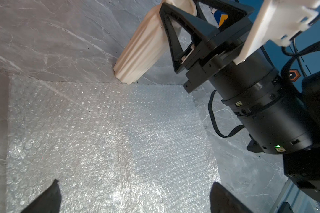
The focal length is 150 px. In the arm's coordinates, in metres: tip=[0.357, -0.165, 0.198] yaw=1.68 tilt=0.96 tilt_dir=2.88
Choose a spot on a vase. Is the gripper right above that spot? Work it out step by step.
Vase: at (142, 48)
Going straight down, the gripper lands at: (86, 181)
Offset right in the picture ≈ 0.052 m
Offset up in the picture ≈ 0.196 m
Picture right, in the arm's axes = (cos(yaw), sin(yaw)) = (cos(1.68), sin(1.68)) = (-0.109, 0.994)
Picture up, in the arm's axes = (-sin(yaw), cos(yaw)) = (-0.994, -0.109)
Move = offset right * picture right + offset up * picture up = 0.052 * (-0.109, 0.994) + 0.196 * (-0.994, -0.109) = (-0.200, 0.030) m
Goal = tip + move = (0.357, -0.165) + (-0.200, 0.030) = (0.157, -0.135) m
Length of the move = sqrt((-0.200)^2 + 0.030^2) = 0.202 m
Lined up (within 0.02 m)? 0.202 >= 0.02, so no
